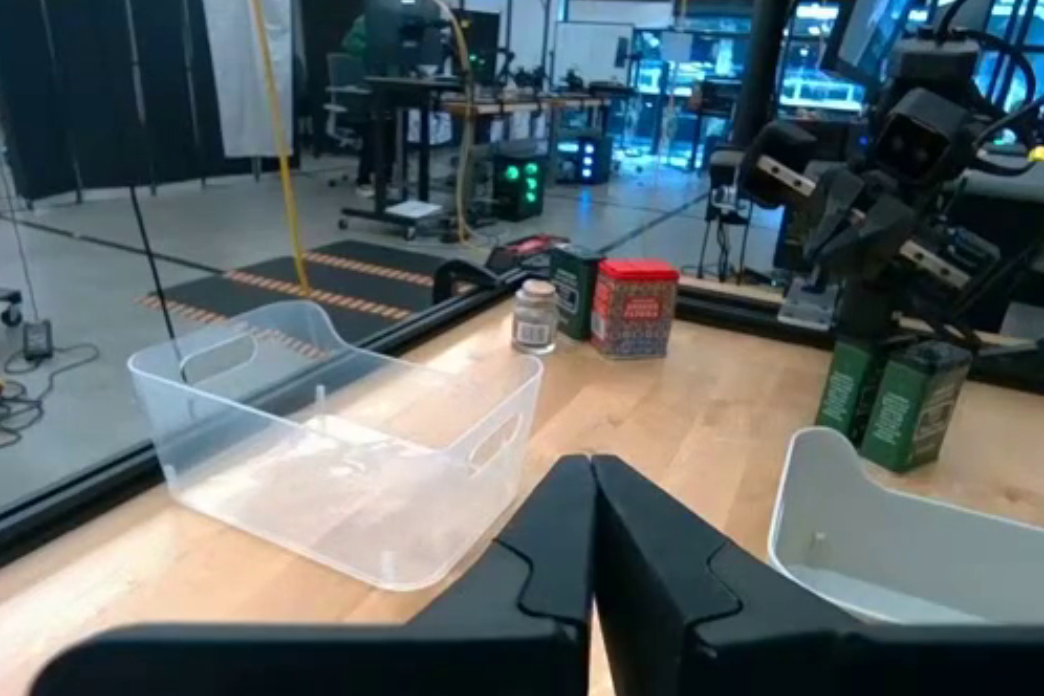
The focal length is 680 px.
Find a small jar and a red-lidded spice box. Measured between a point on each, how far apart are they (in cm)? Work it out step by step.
Small jar: pixel (537, 298), depth ≈ 59.5 cm
Red-lidded spice box: pixel (638, 279), depth ≈ 58.8 cm
Gap across the image ≈ 8.8 cm
Depth gap = 59.5 - 58.8 = 0.7 cm
Straight-line distance = √(gap across the image² + depth gap²) = √(8.8² + 0.7²) = 8.8 cm
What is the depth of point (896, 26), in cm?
84.3
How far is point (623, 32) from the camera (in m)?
4.459
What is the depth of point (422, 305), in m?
3.220
